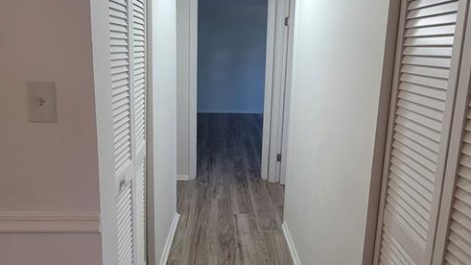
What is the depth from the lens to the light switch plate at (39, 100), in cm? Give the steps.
Edge pixels: (41, 81), (41, 123)
Real size across the line of sight ≈ 12.7 cm
Size in the image = 123 − 81 = 42 px
Focal length ≈ 310 px
Depth = focal length × real size ÷ size in the image = 310 × 12.7 ÷ 42 = 93.7 cm
